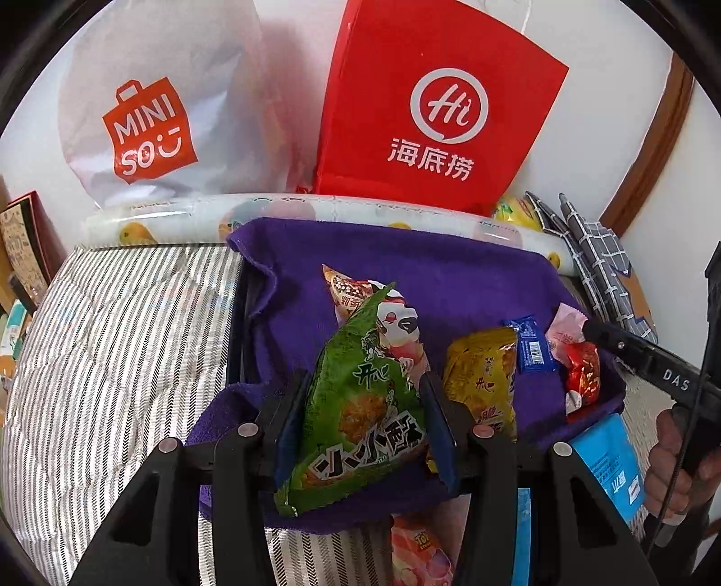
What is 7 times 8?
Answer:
56
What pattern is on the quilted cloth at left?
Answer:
Thin dark and light stripes
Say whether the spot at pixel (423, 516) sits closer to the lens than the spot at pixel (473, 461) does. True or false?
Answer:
False
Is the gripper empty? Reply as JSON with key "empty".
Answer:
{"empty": false}
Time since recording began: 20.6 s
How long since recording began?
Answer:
It has been 20.6 seconds since recording began.
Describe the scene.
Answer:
A black gripper holds a green snack packet above a container lined with purple cloth, which also holds several other colourful packets. Behind it are a rolled-up printed sheet, a white bag and a bright red bag. A striped quilted cloth lies underneath, and a hand is visible at the right edge.
